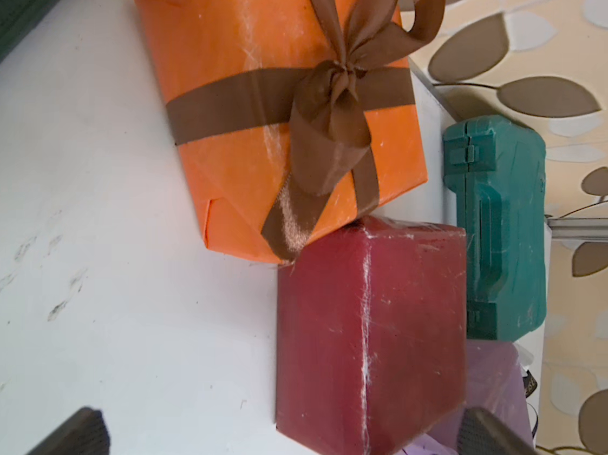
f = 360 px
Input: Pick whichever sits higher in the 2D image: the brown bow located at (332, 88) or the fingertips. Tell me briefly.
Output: The brown bow located at (332, 88) is higher in the 2D image.
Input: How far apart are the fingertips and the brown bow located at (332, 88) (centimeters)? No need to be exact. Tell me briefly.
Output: Something like 13 centimeters.
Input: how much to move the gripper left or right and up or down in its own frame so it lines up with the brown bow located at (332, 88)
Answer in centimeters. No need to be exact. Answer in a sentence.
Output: You'd move 2 centimeters to the right and 6 centimeters up.
